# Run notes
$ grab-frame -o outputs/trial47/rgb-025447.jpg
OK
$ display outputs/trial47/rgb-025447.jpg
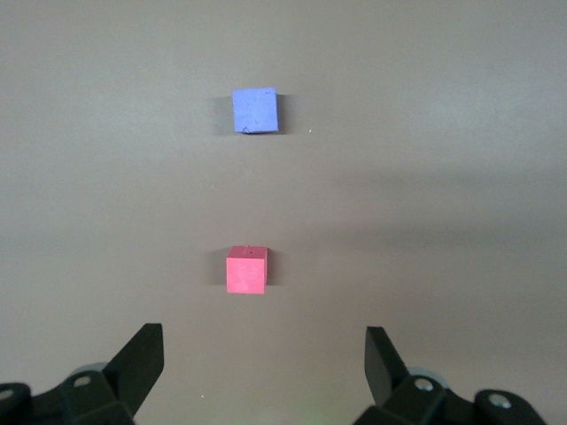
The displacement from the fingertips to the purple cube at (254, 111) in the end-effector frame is 1.4 inches to the left, 7.2 inches up and 13.4 inches forward.
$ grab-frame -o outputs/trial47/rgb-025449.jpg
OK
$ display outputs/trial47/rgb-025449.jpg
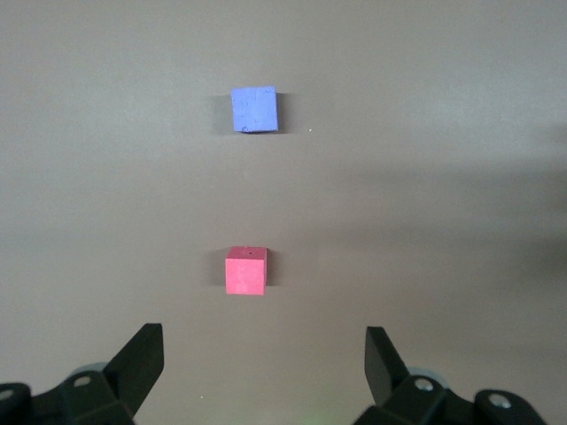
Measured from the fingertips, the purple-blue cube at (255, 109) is 15.1 inches away.
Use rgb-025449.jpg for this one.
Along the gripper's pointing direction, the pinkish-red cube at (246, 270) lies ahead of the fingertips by 14.4 inches.
